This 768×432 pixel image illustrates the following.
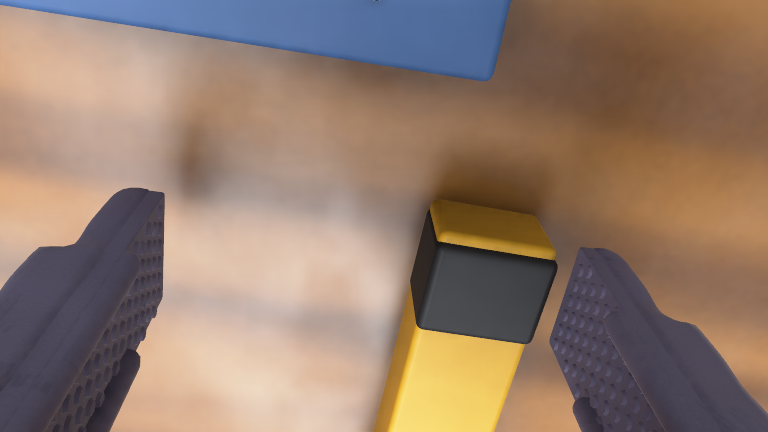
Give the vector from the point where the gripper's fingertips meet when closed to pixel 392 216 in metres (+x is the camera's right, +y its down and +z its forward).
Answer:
(0.006, -0.013, 0.023)

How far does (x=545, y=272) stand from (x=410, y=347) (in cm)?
4.0

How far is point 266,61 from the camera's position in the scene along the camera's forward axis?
157 millimetres

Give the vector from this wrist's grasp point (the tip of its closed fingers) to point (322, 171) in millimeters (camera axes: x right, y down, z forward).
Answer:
(-13, -25, 16)

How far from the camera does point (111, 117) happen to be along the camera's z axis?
161 mm

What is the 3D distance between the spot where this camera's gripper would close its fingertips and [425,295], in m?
0.016

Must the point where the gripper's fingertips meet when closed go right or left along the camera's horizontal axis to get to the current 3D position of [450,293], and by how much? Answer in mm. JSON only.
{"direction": "right", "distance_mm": 20}

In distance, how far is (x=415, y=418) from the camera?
17.8cm

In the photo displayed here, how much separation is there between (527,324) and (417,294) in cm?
2.9

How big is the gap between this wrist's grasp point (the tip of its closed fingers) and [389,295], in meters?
0.035

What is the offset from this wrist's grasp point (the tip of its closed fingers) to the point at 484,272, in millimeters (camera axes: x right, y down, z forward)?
(28, 1, 3)

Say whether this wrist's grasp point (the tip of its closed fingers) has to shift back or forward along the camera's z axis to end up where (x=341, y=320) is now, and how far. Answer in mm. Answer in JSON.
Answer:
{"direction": "forward", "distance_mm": 37}

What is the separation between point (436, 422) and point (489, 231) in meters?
0.058

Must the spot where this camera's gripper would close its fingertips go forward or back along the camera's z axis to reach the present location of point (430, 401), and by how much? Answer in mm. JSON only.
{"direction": "forward", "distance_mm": 23}

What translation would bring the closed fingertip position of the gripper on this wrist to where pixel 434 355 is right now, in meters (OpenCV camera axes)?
(0.016, 0.023, 0.016)

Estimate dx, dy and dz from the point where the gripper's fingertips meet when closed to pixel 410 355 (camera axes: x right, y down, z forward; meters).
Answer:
(0.010, 0.023, 0.016)

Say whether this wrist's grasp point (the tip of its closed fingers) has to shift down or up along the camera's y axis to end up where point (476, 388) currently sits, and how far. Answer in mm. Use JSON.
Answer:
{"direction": "down", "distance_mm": 33}

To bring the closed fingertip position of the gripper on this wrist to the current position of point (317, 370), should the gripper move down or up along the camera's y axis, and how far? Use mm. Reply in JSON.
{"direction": "down", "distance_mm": 34}

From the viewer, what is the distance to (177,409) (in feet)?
0.661

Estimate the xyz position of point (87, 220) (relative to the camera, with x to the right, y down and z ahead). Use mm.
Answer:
(-79, 1, 173)
